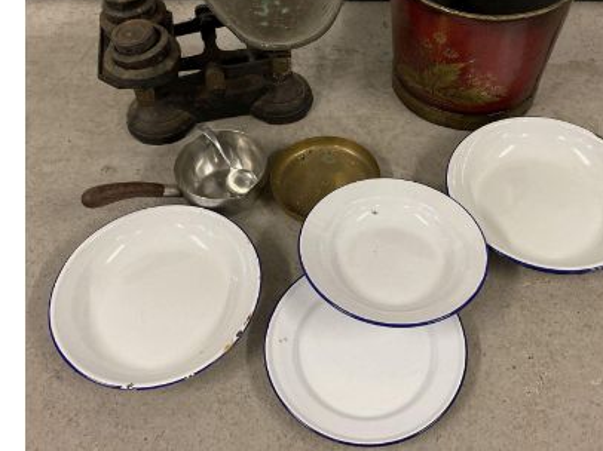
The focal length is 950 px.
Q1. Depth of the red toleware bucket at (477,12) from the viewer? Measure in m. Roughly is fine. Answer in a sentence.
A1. It's roughly 1.4 meters from the lens.

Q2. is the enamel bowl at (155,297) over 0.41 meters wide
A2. No

